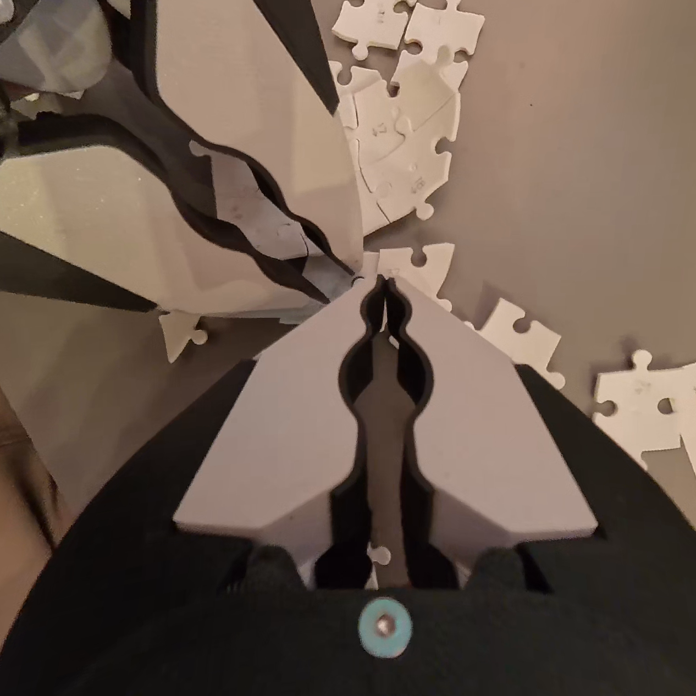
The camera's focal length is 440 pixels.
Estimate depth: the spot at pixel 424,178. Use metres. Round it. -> The camera is 0.15 m from the spot at pixel 424,178.
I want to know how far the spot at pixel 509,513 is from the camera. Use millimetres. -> Looks like 66 mm.
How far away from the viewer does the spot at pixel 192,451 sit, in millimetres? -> 78 mm.
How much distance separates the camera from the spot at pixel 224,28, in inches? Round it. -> Its depth is about 3 in.
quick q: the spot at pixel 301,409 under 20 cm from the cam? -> yes
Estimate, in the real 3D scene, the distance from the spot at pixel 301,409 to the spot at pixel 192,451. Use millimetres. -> The distance is about 20 mm.
